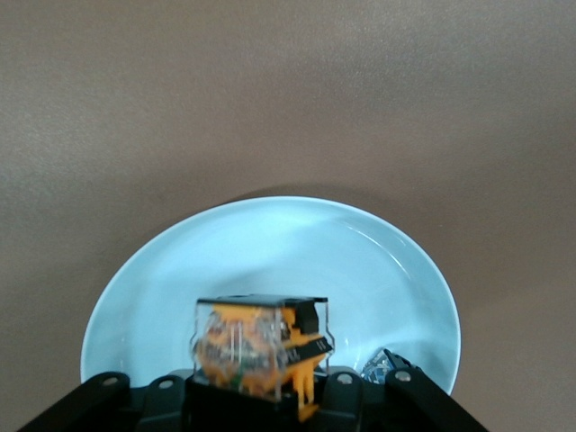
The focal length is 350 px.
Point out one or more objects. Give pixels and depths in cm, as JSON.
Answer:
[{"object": "blue plate", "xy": [270, 243], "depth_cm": 16.5}, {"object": "orange switch", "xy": [261, 346], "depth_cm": 9.7}]

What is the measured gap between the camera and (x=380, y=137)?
0.16 metres

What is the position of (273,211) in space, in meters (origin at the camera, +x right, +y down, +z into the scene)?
(-0.008, -0.004, 0.157)

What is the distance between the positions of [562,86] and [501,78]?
32 mm

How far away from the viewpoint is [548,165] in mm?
175

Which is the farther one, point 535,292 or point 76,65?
point 535,292

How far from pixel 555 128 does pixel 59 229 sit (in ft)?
0.79

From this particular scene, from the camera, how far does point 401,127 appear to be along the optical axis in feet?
0.53

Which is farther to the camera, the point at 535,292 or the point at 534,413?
the point at 534,413

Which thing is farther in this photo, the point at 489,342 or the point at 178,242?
the point at 489,342

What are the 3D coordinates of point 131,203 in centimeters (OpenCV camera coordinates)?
(-7.3, -0.7, 15.9)

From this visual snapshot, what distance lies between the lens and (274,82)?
0.15 meters

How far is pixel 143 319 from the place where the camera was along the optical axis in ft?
0.55

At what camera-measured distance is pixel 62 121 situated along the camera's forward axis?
0.479ft

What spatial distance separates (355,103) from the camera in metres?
0.16

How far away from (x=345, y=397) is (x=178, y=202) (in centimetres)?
10.8

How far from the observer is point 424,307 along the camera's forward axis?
0.589 feet

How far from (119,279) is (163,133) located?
6.5 cm
